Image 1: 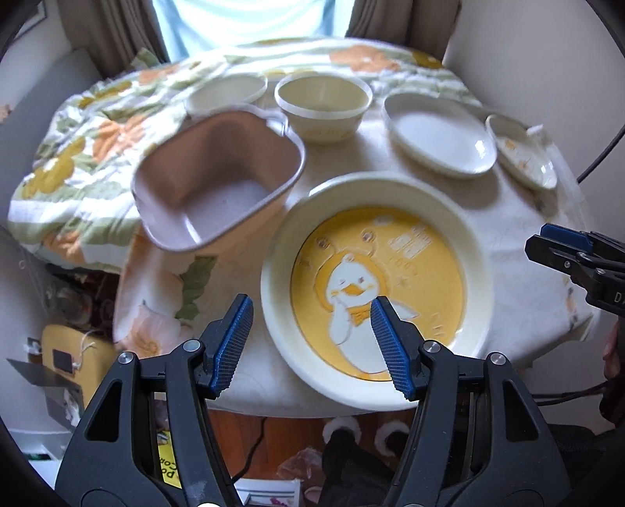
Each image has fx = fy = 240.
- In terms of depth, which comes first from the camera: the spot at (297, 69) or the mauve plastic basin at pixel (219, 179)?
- The mauve plastic basin at pixel (219, 179).
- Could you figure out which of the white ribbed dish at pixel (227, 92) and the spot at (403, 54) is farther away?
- The spot at (403, 54).
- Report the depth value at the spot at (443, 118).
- 0.310 m.
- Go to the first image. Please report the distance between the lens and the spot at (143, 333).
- 0.161 m.
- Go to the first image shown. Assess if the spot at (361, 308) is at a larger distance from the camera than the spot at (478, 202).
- No.
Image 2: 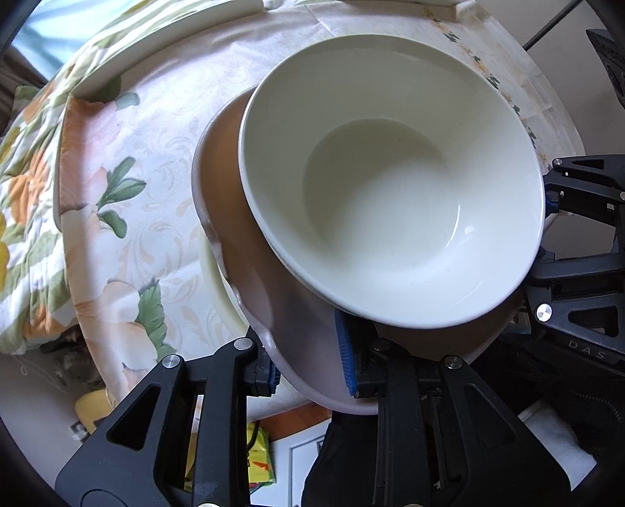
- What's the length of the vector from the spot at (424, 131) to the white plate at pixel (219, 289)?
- 0.141 m.
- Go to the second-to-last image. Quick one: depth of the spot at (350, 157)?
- 0.259 m.
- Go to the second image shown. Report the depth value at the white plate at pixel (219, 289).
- 0.127 m.
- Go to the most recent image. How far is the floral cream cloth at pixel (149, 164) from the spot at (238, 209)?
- 0.140 m.
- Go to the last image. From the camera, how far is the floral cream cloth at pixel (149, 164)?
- 0.157 m.
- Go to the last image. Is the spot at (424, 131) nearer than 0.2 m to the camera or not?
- Yes.
